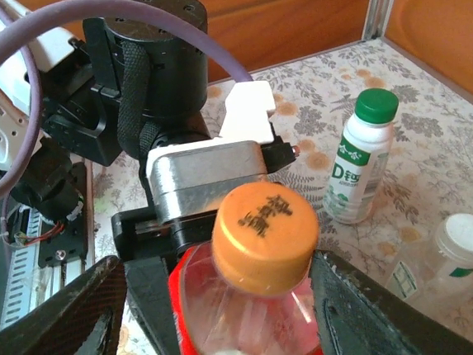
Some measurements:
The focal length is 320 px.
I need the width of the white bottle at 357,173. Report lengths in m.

0.055m

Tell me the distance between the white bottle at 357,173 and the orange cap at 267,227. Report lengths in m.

0.325m

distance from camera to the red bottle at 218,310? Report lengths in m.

0.118m

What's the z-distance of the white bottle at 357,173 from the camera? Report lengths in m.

0.377m

